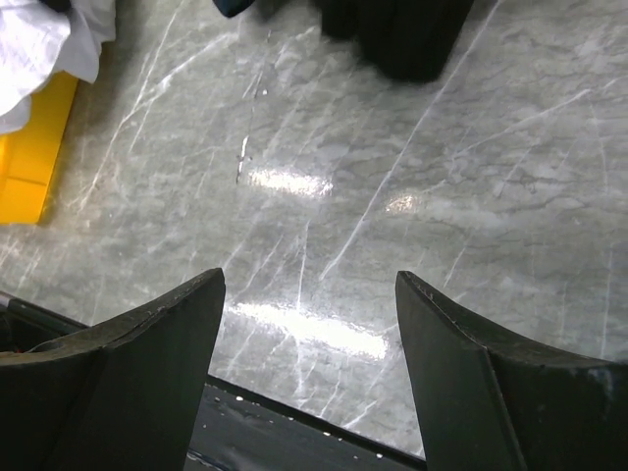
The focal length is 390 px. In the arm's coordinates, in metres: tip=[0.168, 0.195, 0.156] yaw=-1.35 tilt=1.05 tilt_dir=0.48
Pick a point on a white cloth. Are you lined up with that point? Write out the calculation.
White cloth: pixel (44, 41)
Where the gripper would land if it went straight down: (397, 281)
Offset right in the image: about -0.302 m
Offset up in the image: about 0.216 m
Image right, in the arm's axes = (cos(yaw), sin(yaw)) = (cos(-1.35), sin(-1.35)) = (0.219, -0.976)
Image up, in the arm's axes = (-sin(yaw), cos(yaw)) = (0.976, 0.219)
Move = offset right * image right + offset up * image up = -0.302 * (0.219, -0.976) + 0.216 * (0.976, 0.219) = (0.145, 0.342) m
Goal = tip + move = (0.168, 0.195) + (0.145, 0.342) = (0.313, 0.537) m
Distance to move = sqrt(0.145^2 + 0.342^2) = 0.371 m
Lined up (within 0.02 m)? 0.371 >= 0.02, so no
